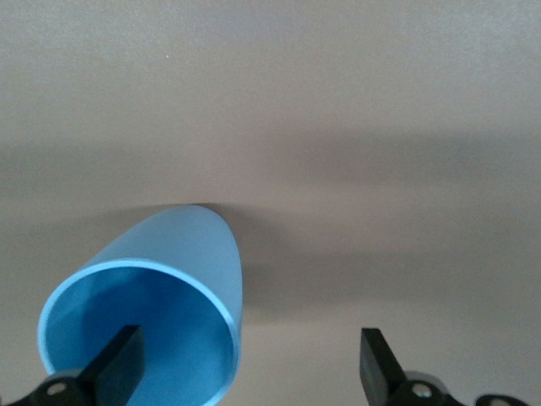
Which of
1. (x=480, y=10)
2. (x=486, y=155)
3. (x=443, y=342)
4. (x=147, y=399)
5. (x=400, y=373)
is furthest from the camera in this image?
(x=443, y=342)

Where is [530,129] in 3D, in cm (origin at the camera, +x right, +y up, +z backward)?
(16.0, 4.5, -22.2)

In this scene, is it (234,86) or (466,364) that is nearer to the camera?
(234,86)

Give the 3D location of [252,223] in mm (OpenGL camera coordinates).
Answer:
(-11, -13, -242)

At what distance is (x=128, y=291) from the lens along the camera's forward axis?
213 millimetres

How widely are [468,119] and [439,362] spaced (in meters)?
0.182

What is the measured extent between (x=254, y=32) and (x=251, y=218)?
11.1cm

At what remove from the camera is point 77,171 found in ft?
0.760

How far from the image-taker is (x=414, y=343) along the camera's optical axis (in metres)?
0.272

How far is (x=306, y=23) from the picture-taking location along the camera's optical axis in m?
0.205

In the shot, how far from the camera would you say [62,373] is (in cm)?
13.3

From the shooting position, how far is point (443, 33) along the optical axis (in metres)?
0.206

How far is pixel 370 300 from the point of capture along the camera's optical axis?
0.853 feet

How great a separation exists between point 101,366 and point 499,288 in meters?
0.257

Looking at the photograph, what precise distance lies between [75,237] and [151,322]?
8.4 centimetres

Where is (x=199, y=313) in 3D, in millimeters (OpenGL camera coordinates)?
(-42, -65, -218)

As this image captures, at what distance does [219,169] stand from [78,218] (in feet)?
0.321

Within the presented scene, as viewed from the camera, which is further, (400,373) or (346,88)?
(346,88)

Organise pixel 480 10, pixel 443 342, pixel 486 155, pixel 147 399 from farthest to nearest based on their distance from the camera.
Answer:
1. pixel 443 342
2. pixel 486 155
3. pixel 480 10
4. pixel 147 399

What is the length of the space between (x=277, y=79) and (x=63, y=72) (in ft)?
0.404

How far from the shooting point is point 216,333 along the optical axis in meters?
0.193

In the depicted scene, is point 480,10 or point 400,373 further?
point 480,10

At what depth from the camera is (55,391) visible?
0.344 ft
